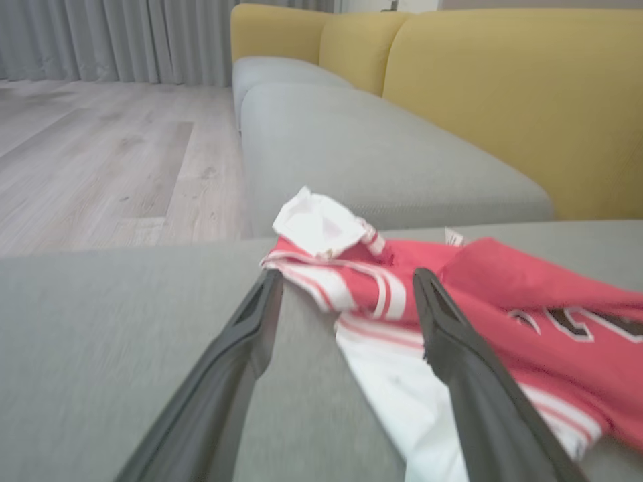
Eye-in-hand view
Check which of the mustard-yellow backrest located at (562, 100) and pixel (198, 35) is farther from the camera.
pixel (198, 35)
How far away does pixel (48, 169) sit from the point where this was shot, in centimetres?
132.0 cm
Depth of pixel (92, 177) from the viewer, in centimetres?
129.4 cm
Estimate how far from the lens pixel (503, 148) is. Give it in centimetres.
78.8 cm
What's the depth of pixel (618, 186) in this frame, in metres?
0.558 m
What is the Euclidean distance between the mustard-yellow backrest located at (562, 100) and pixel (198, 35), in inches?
126.1 in
